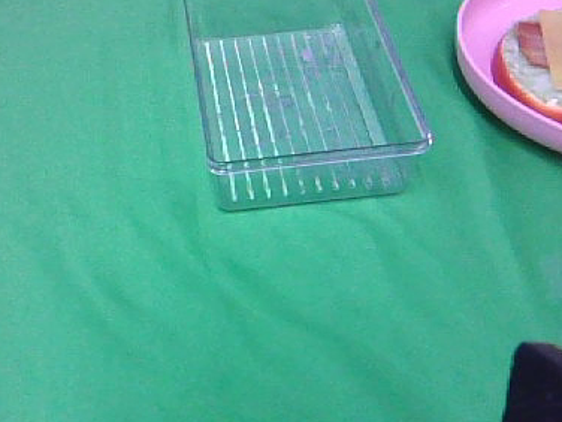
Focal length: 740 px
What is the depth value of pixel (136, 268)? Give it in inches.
Depth: 16.9 inches.
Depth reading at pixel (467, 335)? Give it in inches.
I'd estimate 16.4 inches.
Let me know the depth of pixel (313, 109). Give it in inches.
Its depth is about 20.6 inches.
